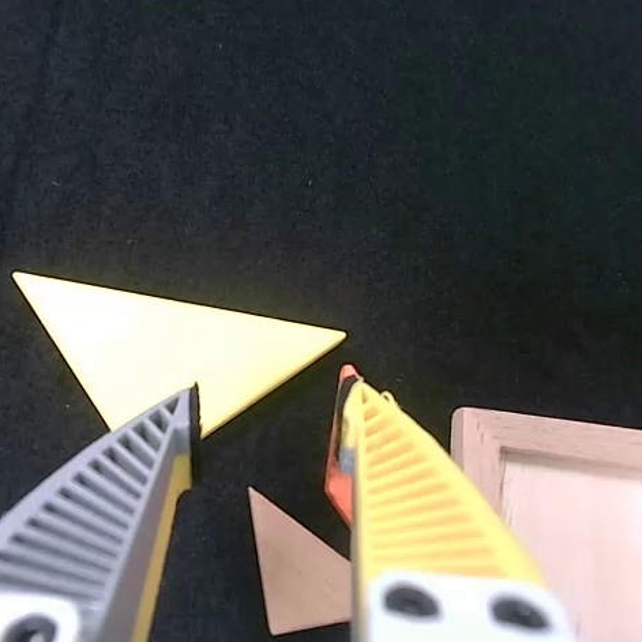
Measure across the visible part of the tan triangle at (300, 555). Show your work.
True span ≈ 2.0 cm
Opposite edges: (258, 562), (332, 550)
Apparent span = √((332 - 258)² + (562 - 550)²) = 75 px
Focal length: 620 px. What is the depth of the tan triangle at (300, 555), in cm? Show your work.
Depth = focal length × true span / apparent span = 620 × 2.0 / 75 = 16.5 cm
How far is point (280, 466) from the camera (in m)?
0.172
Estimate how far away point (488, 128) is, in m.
0.210
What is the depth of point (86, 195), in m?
0.195
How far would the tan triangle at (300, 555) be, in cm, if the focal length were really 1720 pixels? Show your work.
Depth = focal length × true span / apparent span = 1720 × 2.0 / 75 = 45.9 cm
